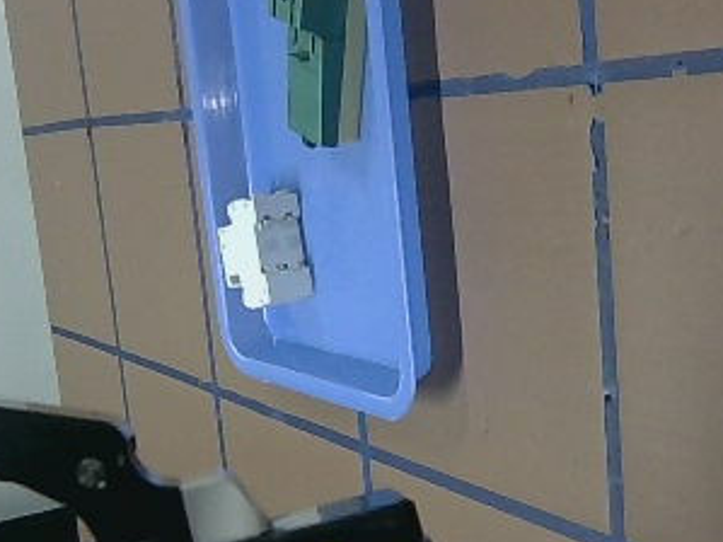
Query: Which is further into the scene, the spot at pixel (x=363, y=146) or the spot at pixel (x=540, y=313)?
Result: The spot at pixel (x=363, y=146) is further.
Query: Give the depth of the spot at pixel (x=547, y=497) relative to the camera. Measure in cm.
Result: It's roughly 59.1 cm from the lens.
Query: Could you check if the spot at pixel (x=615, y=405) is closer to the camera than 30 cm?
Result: no
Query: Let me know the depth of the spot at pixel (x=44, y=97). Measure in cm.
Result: Its depth is about 117.5 cm.
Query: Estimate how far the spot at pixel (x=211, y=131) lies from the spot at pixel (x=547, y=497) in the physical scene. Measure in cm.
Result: Best guess: 38.6 cm.
